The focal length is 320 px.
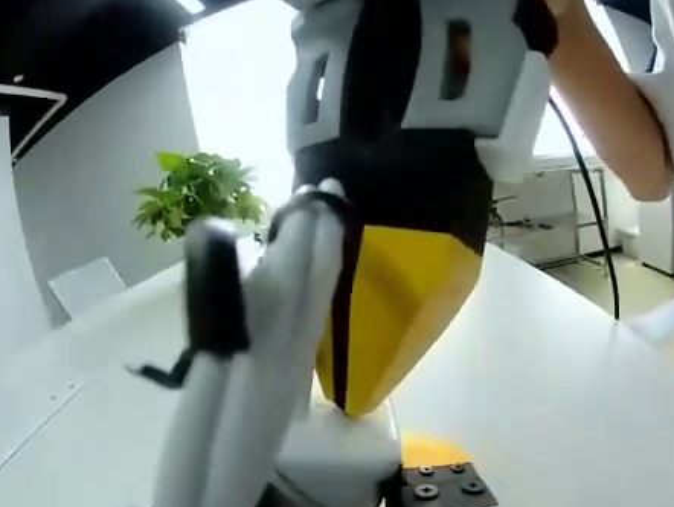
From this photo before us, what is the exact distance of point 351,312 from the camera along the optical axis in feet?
0.242

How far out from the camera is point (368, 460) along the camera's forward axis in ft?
0.232

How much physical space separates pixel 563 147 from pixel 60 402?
2706mm

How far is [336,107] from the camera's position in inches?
3.36

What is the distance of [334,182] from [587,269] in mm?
2482

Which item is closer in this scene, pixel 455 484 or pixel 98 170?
pixel 455 484

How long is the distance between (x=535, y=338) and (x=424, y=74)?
216 millimetres

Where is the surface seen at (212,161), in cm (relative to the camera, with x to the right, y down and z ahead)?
(-33.1, -25.6, 80.2)

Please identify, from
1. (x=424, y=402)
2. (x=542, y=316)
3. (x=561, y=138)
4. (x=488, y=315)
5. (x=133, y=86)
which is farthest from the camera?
(x=133, y=86)

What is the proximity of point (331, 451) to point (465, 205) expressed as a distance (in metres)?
0.068

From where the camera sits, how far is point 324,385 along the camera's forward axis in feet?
0.271

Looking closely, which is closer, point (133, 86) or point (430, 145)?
point (430, 145)

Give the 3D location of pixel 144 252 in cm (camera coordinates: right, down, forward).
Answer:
(-153.9, -3.9, 225.4)

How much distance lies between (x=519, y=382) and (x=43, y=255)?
3694 millimetres

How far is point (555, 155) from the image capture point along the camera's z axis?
1.795m

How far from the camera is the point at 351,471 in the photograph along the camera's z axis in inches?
2.73

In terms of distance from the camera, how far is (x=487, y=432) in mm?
137

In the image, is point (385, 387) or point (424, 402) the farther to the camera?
point (424, 402)

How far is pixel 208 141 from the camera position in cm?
218.2

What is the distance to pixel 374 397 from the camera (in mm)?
74

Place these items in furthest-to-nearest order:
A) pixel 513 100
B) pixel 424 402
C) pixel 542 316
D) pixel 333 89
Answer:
1. pixel 542 316
2. pixel 424 402
3. pixel 333 89
4. pixel 513 100

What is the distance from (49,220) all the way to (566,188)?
439.4 cm

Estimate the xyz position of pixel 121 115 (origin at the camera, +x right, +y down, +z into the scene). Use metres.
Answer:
(-1.755, -1.211, 2.062)
